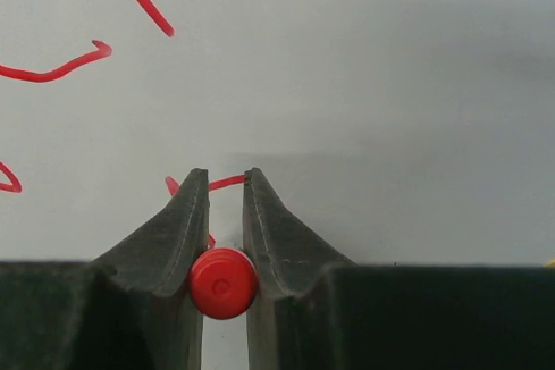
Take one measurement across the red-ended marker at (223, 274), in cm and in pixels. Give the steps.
Physical size ≈ 1.3 cm
Edge pixels: (223, 247), (223, 319)
Size in pixels = 319 - 247 = 72 px
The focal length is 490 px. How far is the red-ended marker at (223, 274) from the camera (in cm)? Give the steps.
Distance from the camera = focal length · physical size / size in pixels = 490 · 1.3 / 72 = 8.8 cm
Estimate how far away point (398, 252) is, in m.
0.211
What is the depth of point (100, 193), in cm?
18.5
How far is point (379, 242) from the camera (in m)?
0.206
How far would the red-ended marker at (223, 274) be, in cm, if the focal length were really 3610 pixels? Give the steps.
Distance from the camera = focal length · physical size / size in pixels = 3610 · 1.3 / 72 = 65.2 cm
